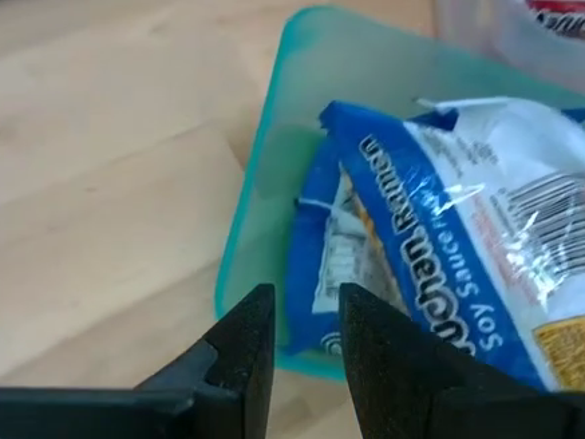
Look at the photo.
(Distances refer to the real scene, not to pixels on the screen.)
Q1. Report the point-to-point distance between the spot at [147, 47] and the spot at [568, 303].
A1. 0.201 meters

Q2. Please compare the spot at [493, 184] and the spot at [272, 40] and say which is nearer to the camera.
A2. the spot at [493, 184]

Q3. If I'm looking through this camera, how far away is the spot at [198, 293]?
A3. 0.182 meters

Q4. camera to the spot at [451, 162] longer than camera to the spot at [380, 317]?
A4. yes

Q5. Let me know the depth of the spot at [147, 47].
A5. 0.208 meters

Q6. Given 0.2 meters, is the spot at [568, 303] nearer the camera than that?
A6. yes

